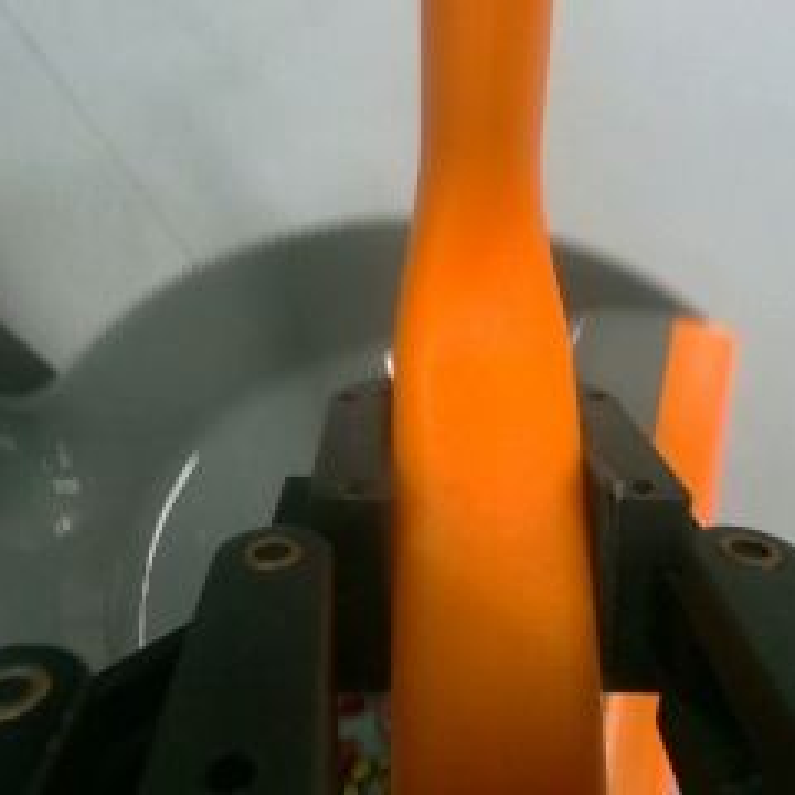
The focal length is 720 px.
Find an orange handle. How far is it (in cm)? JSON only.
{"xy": [495, 591], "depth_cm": 7.6}
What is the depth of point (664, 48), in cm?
23.2
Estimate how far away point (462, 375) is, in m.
0.089
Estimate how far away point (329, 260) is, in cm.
18.7
